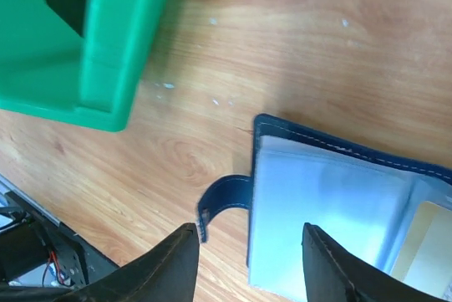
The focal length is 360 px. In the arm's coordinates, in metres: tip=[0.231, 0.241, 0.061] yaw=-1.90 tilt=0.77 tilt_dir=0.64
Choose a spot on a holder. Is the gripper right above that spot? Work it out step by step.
Holder: at (329, 199)
Going straight down, the gripper lands at: (269, 209)
Error right in the image ~ 0.026 m
Error up in the image ~ 0.011 m
Image right, in the arm's axes = (cos(yaw), sin(yaw)) = (cos(-1.90), sin(-1.90)) = (-0.323, -0.946)
Image up, in the arm's axes = (-sin(yaw), cos(yaw)) = (0.946, -0.323)
Move = error right * image right + error up * image up = 0.026 * (-0.323, -0.946) + 0.011 * (0.946, -0.323) = (0.002, -0.028) m
Goal = tip + move = (0.231, 0.241) + (0.002, -0.028) = (0.233, 0.213) m
Length of the move = sqrt(0.002**2 + (-0.028)**2) = 0.028 m
Lined up (within 0.02 m)? 0.028 >= 0.02, so no
